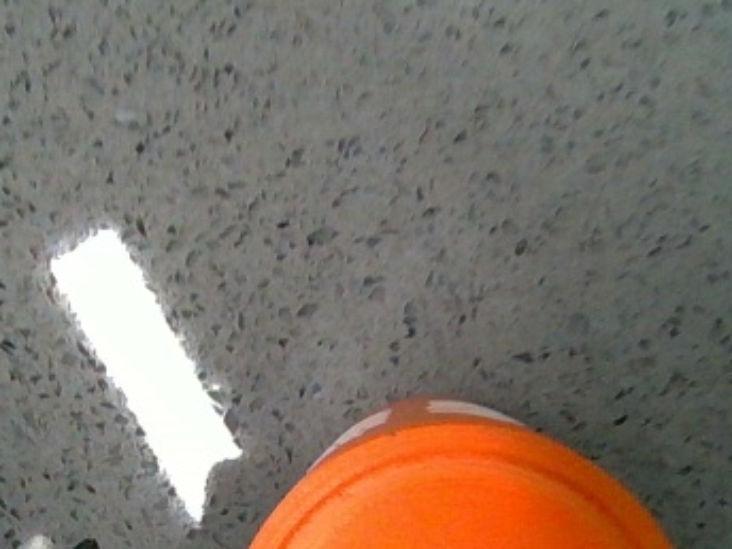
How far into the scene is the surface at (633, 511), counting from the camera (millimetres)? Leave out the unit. 77
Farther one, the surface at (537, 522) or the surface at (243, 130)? surface at (243, 130)
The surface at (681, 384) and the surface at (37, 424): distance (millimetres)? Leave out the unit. 121
